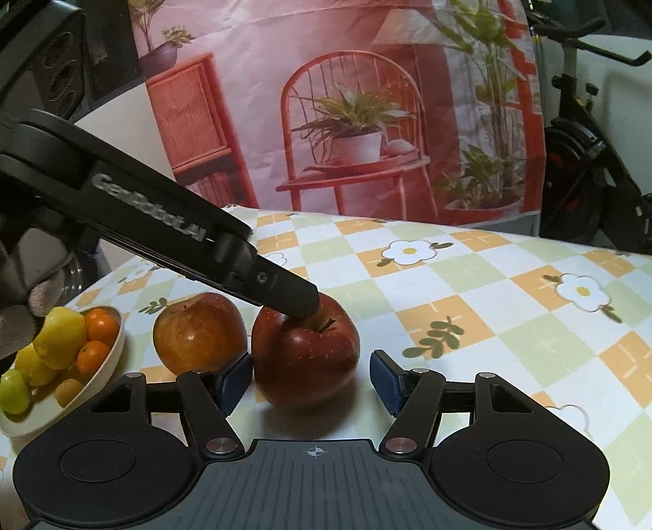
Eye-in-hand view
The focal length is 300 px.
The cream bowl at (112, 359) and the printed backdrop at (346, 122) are 78.0 cm apart.
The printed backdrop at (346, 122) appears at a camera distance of 74.6 cm.
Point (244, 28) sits 57.5 cm from the camera.
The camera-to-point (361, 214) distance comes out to 88.5 cm.
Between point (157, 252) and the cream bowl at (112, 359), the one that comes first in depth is point (157, 252).
